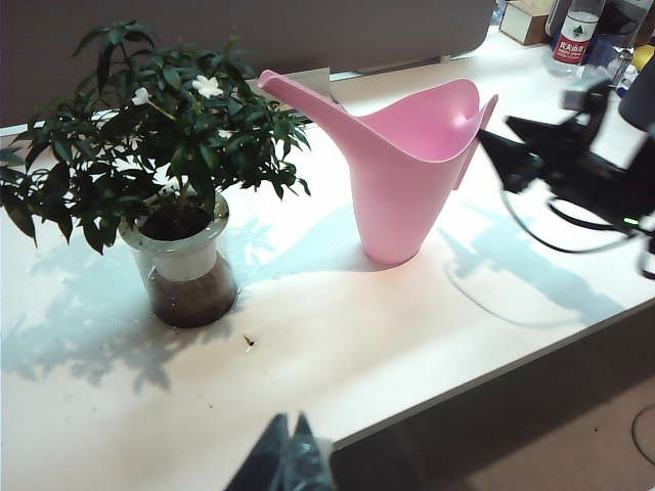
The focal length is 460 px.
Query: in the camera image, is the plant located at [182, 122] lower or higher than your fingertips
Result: In the camera image, the plant located at [182, 122] appears higher than the fingertips.
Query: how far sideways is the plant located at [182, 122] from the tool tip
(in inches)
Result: Looks like 4.3in to the left.
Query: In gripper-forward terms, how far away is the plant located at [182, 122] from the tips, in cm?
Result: Approximately 28.6cm.
